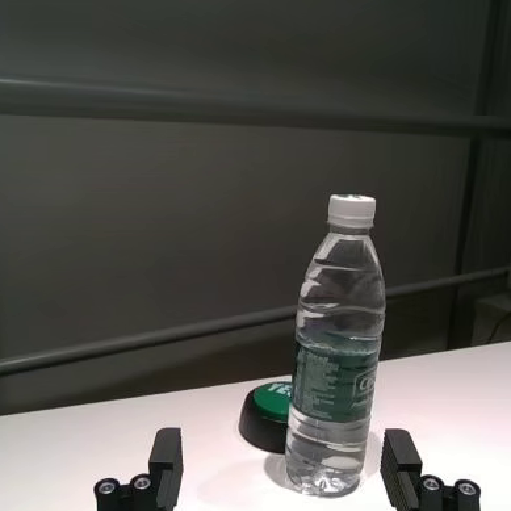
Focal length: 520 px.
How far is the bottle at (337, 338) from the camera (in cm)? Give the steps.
Physical size ≈ 22.4 cm
Opposite edges: (317, 494), (356, 195)
Size in pixels = √((356 − 317)² + (494 − 195)²) = 302 px
Depth = focal length × physical size ÷ size in pixels = 520 × 22.4 ÷ 302 = 38.6 cm
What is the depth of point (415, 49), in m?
1.150
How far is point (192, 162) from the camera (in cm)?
93.5
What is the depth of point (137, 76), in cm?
85.1
